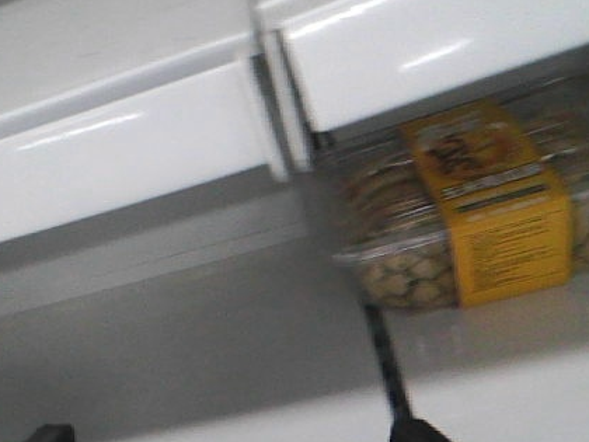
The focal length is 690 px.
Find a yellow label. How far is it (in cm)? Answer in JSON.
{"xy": [502, 202], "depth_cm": 43.2}
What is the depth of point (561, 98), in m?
0.50
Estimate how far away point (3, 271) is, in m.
0.68
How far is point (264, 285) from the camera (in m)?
0.61
